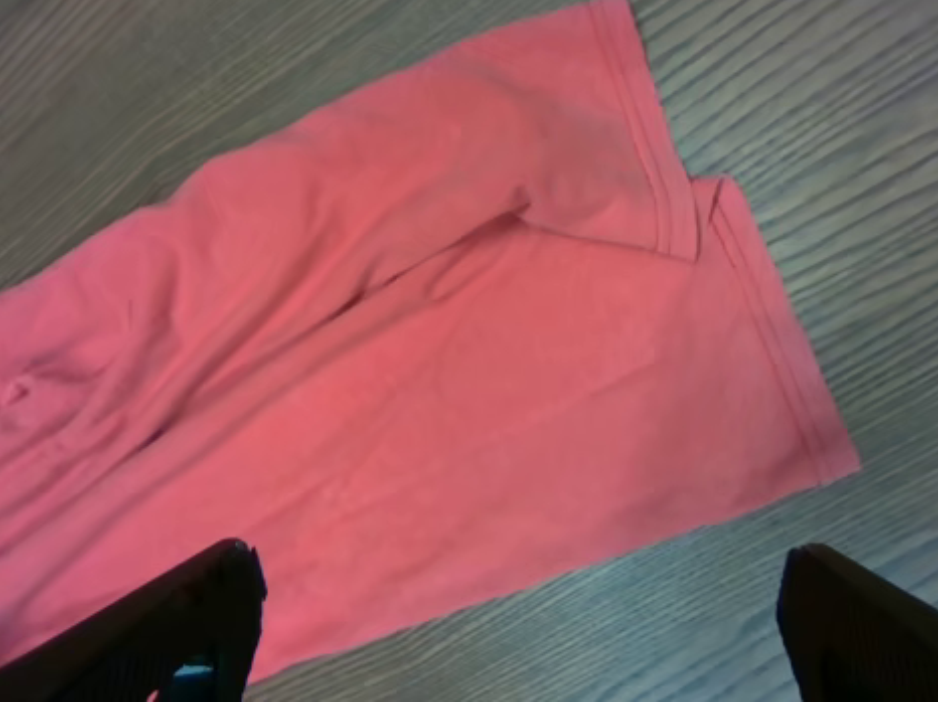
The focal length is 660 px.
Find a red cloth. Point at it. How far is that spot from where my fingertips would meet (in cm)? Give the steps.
Where the fingertips would meet: pixel (518, 577), depth ≈ 9.5 cm
Red cloth: pixel (425, 361), depth ≈ 34.1 cm
Ahead = object depth - fingertip depth = 34.1 - 9.5 = 24.6 cm
Right of the fingertips ≈ -4.9 cm
Down from the fingertips ≈ -2.2 cm
Straight-line distance = sqrt(ahead^2 + right^2 + down^2) = sqrt(24.6^2 + (-4.9)^2 + (-2.2)^2) = 25.2 cm
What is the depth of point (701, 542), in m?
0.31
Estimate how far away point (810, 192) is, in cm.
30.3
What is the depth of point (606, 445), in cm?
32.2
